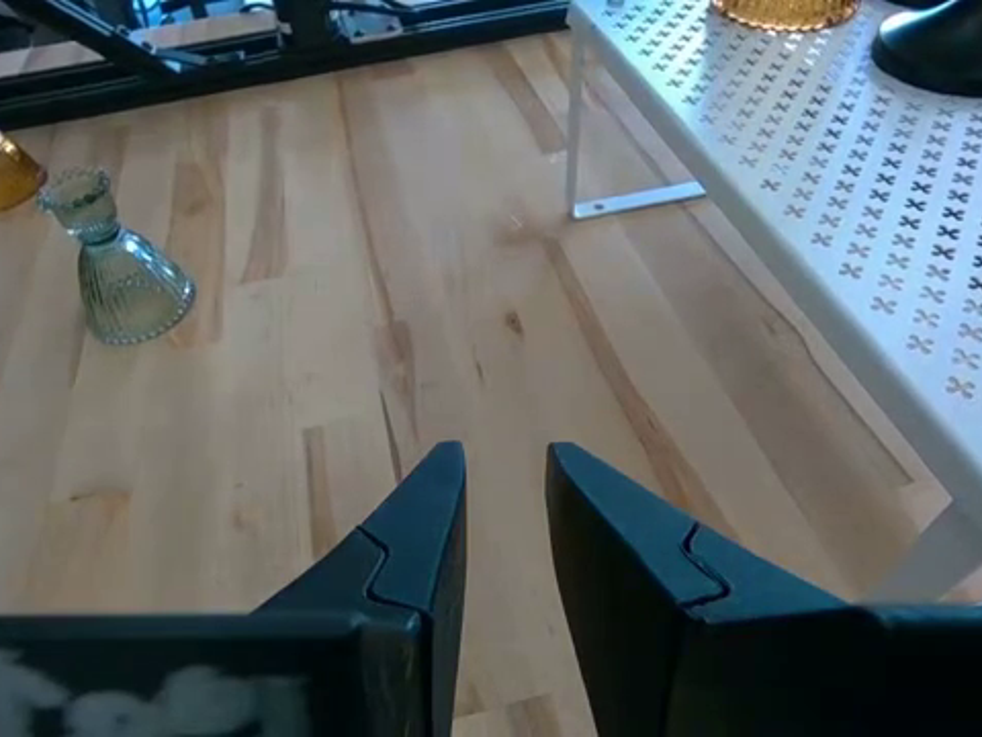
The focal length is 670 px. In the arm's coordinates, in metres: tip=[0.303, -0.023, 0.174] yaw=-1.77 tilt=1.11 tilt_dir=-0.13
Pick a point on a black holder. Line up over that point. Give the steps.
Black holder: pixel (966, 48)
Going straight down, the gripper lands: below the picture
Gap right in the picture ≈ 0.192 m
Gap up in the picture ≈ 0.215 m
Picture right, in the arm's axes = (cos(yaw), sin(yaw)) = (cos(-1.77), sin(-1.77)) = (-0.198, -0.980)
Picture up, in the arm's axes = (-sin(yaw), cos(yaw)) = (0.980, -0.198)
Move = gap right × picture right + gap up × picture up = 0.192 × (-0.198, -0.980) + 0.215 × (0.980, -0.198) = (0.173, -0.231) m
New position = tip + move = (0.303, -0.023) + (0.173, -0.231) = (0.476, -0.254) m
Length of the move = √(0.173² + (-0.231)²) = 0.289 m
Lined up to begin with (within 0.02 m)? 0.289 ≥ 0.02, so no
